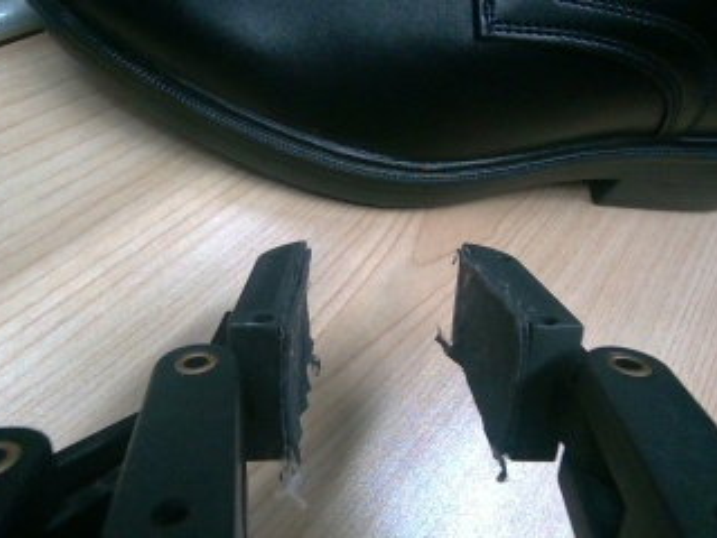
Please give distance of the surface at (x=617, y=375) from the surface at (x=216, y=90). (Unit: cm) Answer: 11.9 cm
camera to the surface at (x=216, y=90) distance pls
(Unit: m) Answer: 0.133 m
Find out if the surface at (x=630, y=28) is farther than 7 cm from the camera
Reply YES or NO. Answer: YES
